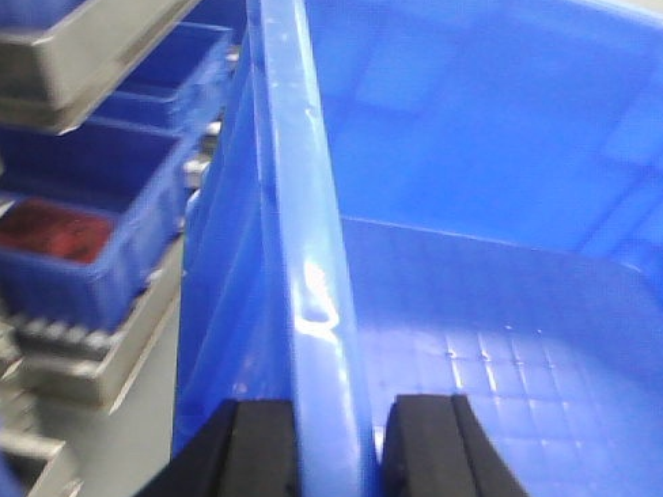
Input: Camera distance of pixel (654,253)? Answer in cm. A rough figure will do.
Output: 43
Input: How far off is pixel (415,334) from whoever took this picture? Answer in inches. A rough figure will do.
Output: 14
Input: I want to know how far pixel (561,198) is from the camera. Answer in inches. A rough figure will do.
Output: 15
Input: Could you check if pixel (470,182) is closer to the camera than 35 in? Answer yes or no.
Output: Yes
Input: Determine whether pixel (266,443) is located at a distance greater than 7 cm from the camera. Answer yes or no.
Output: Yes
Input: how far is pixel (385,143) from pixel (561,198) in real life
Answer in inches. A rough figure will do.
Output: 5
